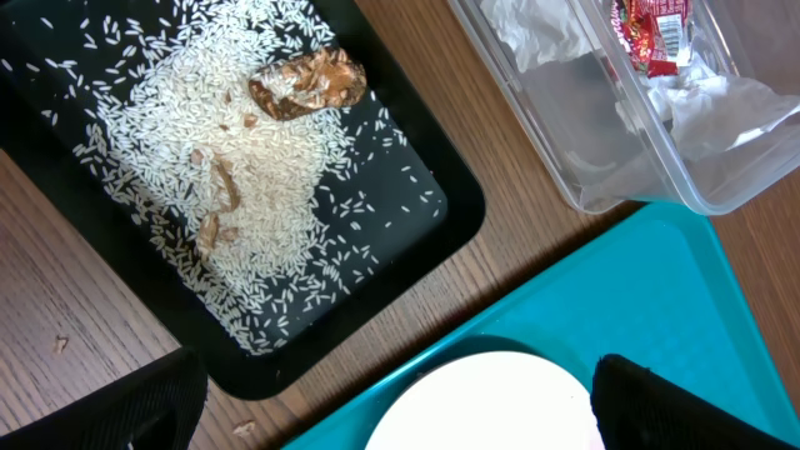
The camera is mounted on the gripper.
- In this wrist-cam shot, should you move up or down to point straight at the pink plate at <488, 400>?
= down
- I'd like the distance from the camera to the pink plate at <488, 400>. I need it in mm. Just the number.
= 285
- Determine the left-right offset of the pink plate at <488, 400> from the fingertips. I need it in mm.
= right by 62
